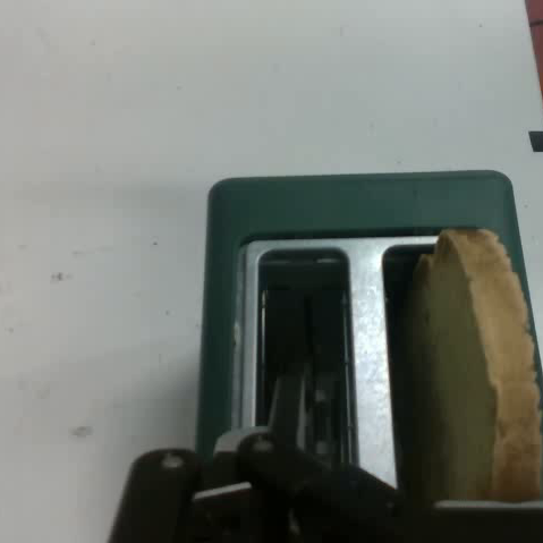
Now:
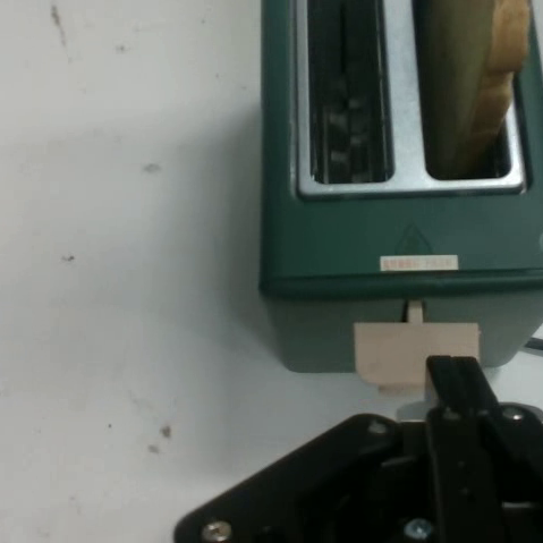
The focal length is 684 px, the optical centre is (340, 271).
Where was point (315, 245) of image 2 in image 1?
out of view
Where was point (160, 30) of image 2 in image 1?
[105, 253]
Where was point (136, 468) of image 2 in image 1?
out of view
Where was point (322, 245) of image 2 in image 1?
out of view
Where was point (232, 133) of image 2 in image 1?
[181, 383]
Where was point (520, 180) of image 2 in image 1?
out of view
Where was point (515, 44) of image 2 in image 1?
[524, 488]
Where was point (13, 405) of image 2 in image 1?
out of view
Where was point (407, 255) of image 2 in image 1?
out of view
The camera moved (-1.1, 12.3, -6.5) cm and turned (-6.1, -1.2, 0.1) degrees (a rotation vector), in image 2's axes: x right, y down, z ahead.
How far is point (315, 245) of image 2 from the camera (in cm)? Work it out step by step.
In image 1: out of view, so can't triangulate
Estimated depth ~ 27.4 cm
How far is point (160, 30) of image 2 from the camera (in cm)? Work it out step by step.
In image 1: (105, 253)
Lens distortion: small
With the camera's turn undone = (105, 253) rotated by (6.1, 1.2, -0.1) degrees = (119, 180)
Shift in y = 180 - 30 = 150 px
Pixels from centre = 180 - 271 = -91 px
Depth = (focal length * move down - pixels from centre * move ahead) / shift = (684 * 12.3 - (-91) * (-6.5)) / 150 = (8413.2 - 591.5) / 150 = 7821.7 / 150 = 52.1 cm
